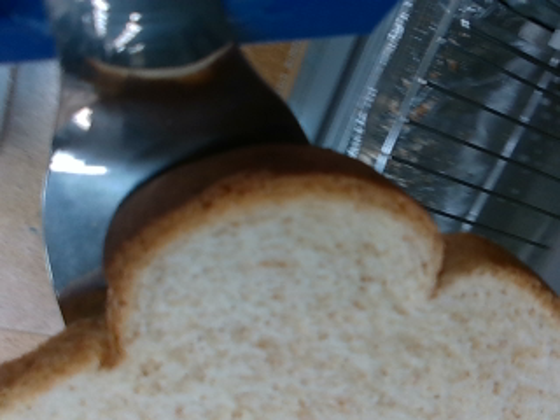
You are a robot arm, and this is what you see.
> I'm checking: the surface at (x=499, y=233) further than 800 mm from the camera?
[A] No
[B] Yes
[A]
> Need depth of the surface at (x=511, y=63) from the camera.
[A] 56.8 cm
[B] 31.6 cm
[B]
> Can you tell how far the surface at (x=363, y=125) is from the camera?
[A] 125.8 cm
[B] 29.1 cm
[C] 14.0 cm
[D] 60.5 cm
[B]
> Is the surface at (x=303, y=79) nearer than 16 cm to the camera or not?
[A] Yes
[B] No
[B]
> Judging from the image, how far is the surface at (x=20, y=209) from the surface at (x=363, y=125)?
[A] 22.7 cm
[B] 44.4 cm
[A]
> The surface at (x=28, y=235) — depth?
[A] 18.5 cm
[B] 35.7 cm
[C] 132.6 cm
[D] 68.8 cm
[B]
